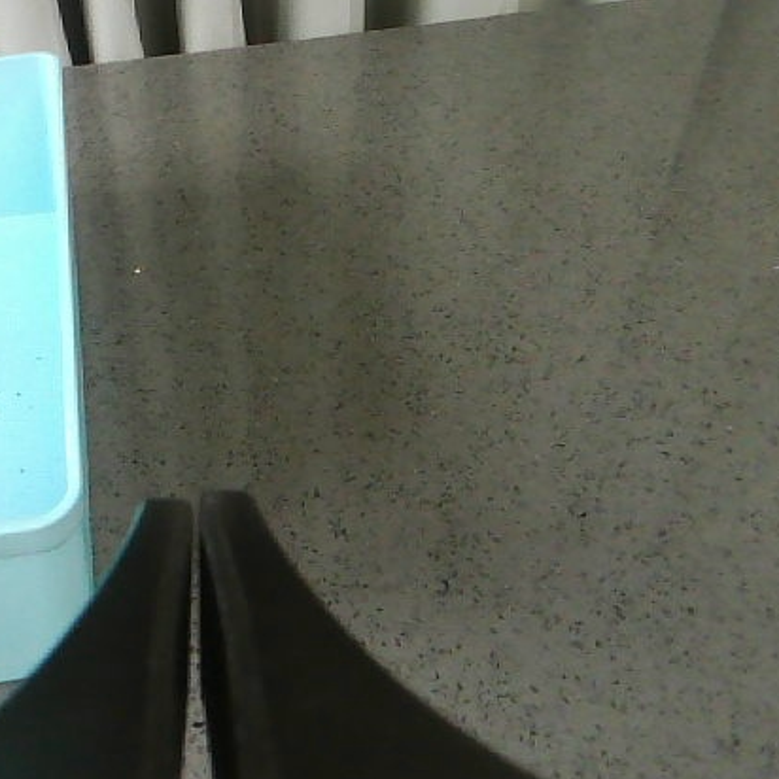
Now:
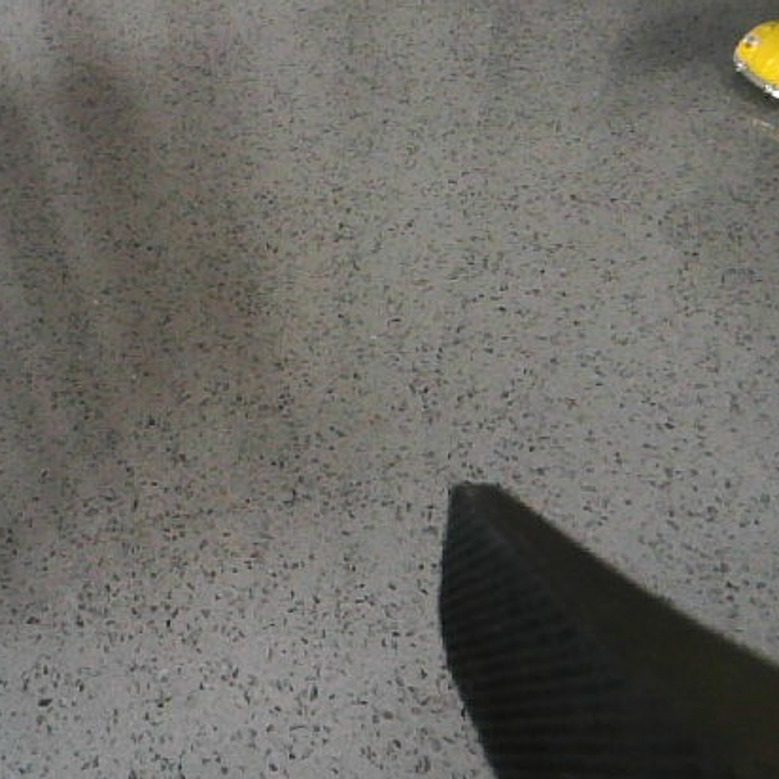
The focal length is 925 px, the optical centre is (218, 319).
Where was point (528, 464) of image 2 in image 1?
[679, 601]
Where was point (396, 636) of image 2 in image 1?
[533, 735]
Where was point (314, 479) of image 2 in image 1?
[467, 576]
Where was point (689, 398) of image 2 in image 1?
out of view
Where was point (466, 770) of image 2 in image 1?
out of view
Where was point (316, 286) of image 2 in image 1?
[485, 400]
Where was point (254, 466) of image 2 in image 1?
[410, 552]
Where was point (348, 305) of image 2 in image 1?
[515, 423]
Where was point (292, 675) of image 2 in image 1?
hidden
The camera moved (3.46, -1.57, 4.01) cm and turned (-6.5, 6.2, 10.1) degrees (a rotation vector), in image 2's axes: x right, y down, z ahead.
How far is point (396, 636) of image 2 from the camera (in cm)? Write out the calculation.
In image 1: (533, 735)
Lens distortion: small
Without the rotation = (533, 735) rotated by (6.5, -6.2, -10.1) degrees = (469, 556)
Disparity in y = 556 - 636 = -80 px
Pixels from centre = 556 - 319 = 237 px
Depth = (focal length * move down - pixels from centre * move ahead) / disparity = (925 * (-1.57) - 237 * 4.01) / (-80) = (-1452.25 - 950.37) / (-80) = -2402.62 / (-80) = 30.0 cm
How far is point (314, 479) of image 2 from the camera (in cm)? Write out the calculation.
In image 1: (467, 576)
Lens distortion: small
Without the rotation = (467, 576) rotated by (6.5, -6.2, -10.1) degrees = (388, 425)
Disparity in x = 388 - 314 = 74 px
Pixels from centre = 388 - 218 = 170 px
Depth = (focal length * move right - pixels from centre * move ahead) / disparity = (925 * 3.46 - 170 * 4.01) / 74 = (3200.5 - 681.7) / 74 = 2518.8 / 74 = 34.0 cm
